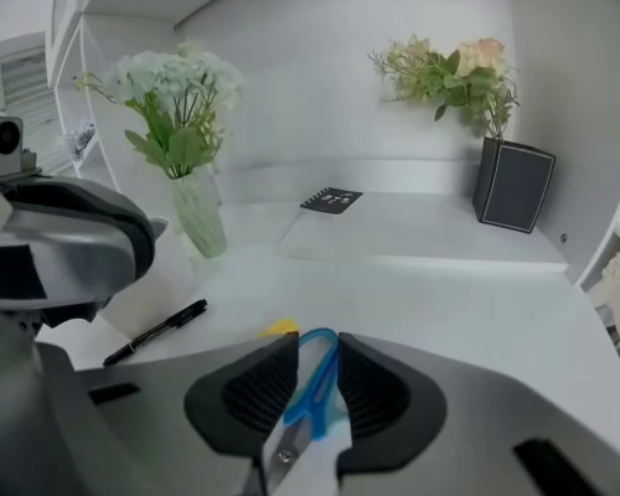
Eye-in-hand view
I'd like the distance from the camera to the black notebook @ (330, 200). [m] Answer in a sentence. The black notebook @ (330, 200) appears at a camera distance of 0.328 m.
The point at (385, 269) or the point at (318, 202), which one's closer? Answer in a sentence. In the comparison between the point at (318, 202) and the point at (385, 269), the closer to the camera is the point at (385, 269).
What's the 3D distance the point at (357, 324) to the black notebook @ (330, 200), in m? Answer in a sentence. Measured point to point, the point at (357, 324) and the black notebook @ (330, 200) are 0.230 m apart.
